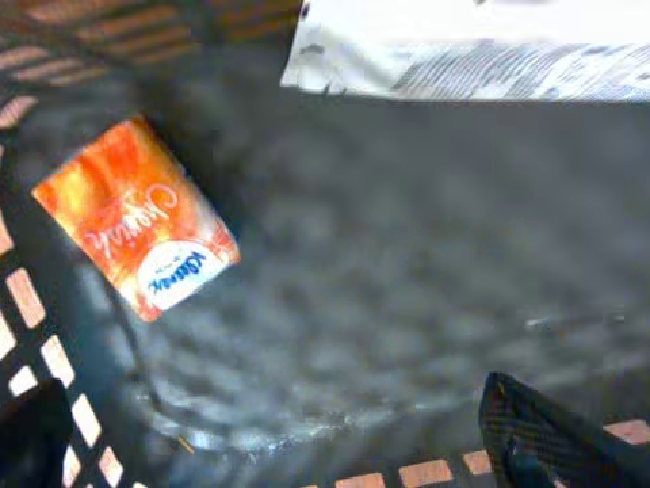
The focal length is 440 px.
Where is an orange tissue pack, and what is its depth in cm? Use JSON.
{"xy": [136, 218], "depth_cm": 17.6}
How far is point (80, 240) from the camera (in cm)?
17.7
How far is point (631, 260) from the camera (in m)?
0.221
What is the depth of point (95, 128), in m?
0.186
